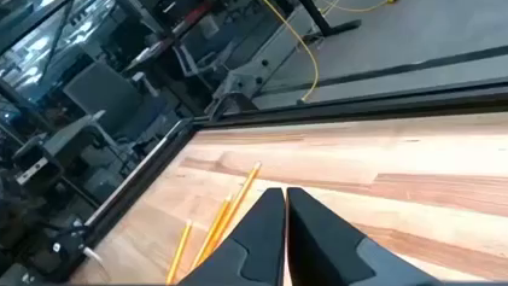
Query: Lateral offset direction of the pencil seen at x=187, y=227 relative to the TCP: left or right?
Result: left
Query: How far is the pencil seen at x=187, y=227 in front of your fingers, counting only the gripper's forward direction (inches)? Round it.
Result: approximately 14 inches
